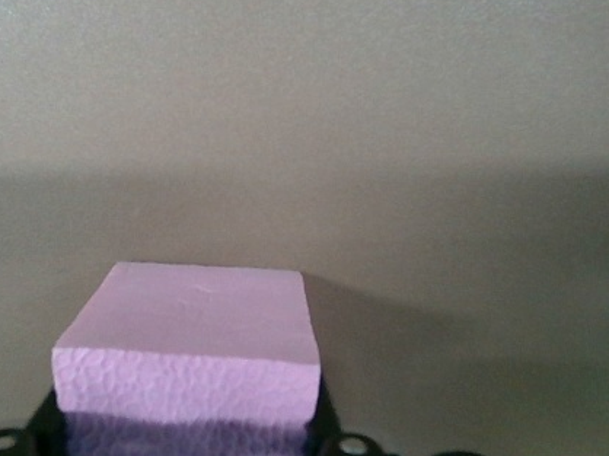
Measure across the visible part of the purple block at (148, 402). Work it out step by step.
Physical size ≈ 5.8 cm
Edges: (59, 402), (315, 402)
Size in pixels = 315 - 59 = 256 px
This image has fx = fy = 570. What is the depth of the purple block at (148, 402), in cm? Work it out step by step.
Distance from the camera = focal length × physical size / size in pixels = 570 × 5.8 / 256 = 12.9 cm
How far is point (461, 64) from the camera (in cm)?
16.0
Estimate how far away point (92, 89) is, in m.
0.172
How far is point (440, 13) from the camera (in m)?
0.157
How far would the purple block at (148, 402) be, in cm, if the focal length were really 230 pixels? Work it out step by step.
Distance from the camera = focal length × physical size / size in pixels = 230 × 5.8 / 256 = 5.2 cm
